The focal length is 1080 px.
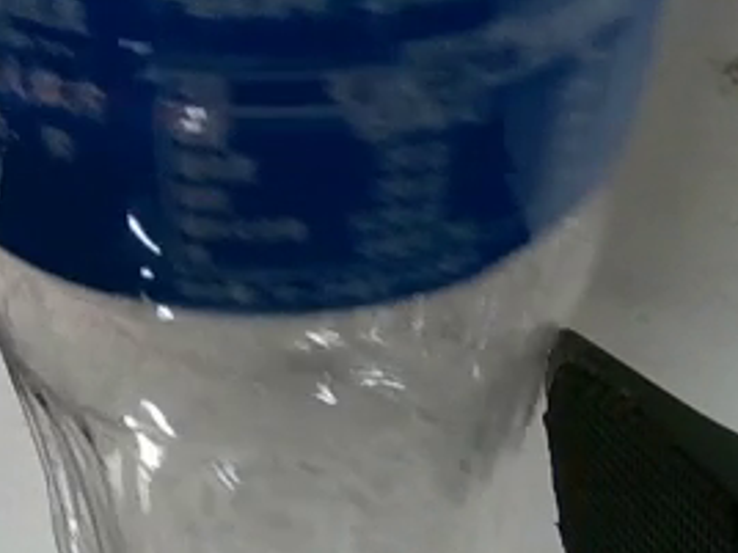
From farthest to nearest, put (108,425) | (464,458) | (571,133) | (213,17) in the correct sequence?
(464,458) > (108,425) > (571,133) > (213,17)

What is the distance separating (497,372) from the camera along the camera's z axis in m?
0.17

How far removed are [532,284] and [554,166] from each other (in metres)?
0.02

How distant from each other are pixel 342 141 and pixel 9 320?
0.200ft

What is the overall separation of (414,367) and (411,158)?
0.131 ft

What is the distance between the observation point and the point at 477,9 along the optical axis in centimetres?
11.5

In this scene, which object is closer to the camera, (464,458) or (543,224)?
(543,224)

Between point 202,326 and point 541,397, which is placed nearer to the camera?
point 202,326

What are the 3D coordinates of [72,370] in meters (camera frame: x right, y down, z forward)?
(-0.042, 0.013, 0.150)

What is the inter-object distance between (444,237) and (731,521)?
6.0cm

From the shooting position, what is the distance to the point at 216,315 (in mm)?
138

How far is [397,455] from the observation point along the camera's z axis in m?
0.17

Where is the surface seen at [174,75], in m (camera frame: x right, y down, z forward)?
(-0.020, -0.021, 0.112)

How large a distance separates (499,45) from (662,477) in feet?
0.16

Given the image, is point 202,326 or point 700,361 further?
point 700,361

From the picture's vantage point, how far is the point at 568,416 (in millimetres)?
135

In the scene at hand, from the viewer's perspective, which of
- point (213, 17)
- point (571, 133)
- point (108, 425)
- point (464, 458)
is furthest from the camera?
point (464, 458)

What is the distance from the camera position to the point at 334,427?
0.16 metres

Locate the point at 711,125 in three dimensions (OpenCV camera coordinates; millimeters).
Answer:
(44, -19, 140)

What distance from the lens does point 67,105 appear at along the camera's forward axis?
0.12m

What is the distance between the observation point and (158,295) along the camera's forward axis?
5.35 inches

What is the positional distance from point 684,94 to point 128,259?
2.86 inches

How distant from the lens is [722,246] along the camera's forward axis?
155 mm
